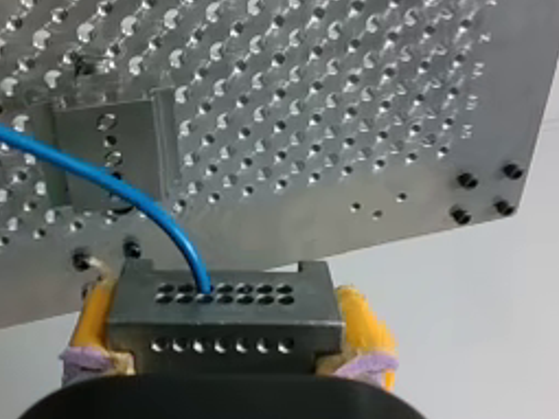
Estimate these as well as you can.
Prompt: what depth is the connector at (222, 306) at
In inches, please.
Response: Depth: 4.7 inches.

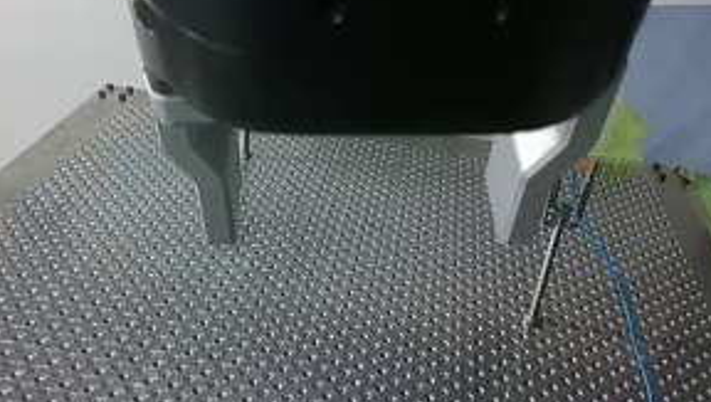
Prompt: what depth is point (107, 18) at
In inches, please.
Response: Depth: 59.9 inches.

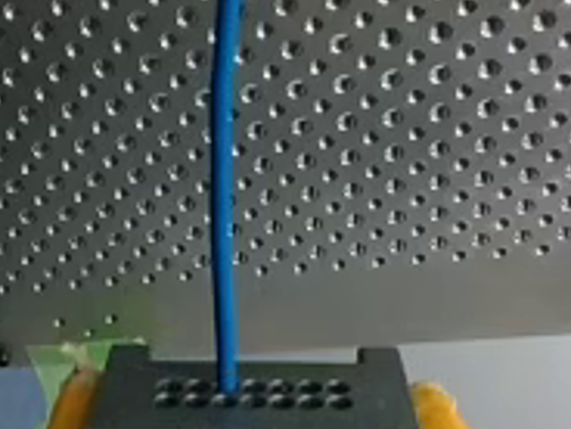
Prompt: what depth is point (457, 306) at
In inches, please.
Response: Depth: 19.6 inches.

